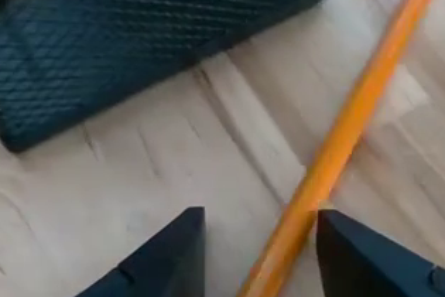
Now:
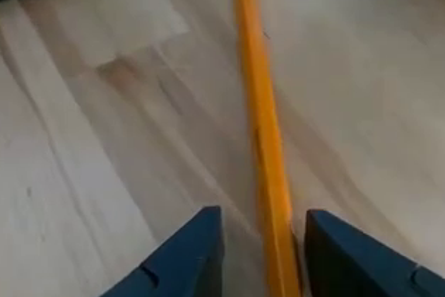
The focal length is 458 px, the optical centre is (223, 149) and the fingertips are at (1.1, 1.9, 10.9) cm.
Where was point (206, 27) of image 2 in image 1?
out of view
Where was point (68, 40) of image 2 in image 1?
[292, 106]
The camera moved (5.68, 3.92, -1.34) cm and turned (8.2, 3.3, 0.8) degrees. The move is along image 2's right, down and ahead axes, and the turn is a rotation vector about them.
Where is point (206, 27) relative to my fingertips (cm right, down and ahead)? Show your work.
Same point in image 1: out of view, so can't triangulate
Estimated depth ≈ 13.8 cm
Right of the camera = (x - centre x) * depth / focal length = (206 - 223) * 13.8 / 458 = -0.5 cm
Down from the camera = (y - centre y) * depth / focal length = (27 - 149) * 13.8 / 458 = -3.7 cm
Offset = (right, down, depth) - fingertips = (-0.5, -3.7, 13.8) - (1.1, 1.9, 10.9) = (-1.6, -5.6, 2.9) cm
Between the fingers? no
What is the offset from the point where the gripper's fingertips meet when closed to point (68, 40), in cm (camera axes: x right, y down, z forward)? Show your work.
Same point in image 1: (292, 106)
Lens distortion: small
Without the rotation = (292, 106) rotated by (-8.2, -3.3, -0.8) degrees = (265, 171)
Shift in x = 265 - 68 = 197 px
Pixels from centre = 265 - 223 = 42 px
Depth = (focal length * move right - pixels from centre * move ahead) / shift = (458 * 5.68 - 42 * (-1.34)) / 197 = (2601.44 - (-56.28)) / 197 = 2657.72 / 197 = 13.5 cm
Right of the camera = (x - centre x) * depth / focal length = (68 - 223) * 13.5 / 458 = -4.6 cm
Down from the camera = (y - centre y) * depth / focal length = (40 - 149) * 13.5 / 458 = -3.2 cm
Offset = (right, down, depth) - fingertips = (-4.6, -3.2, 13.5) - (1.1, 1.9, 10.9) = (-5.7, -5.1, 2.6) cm
Between the fingers? no
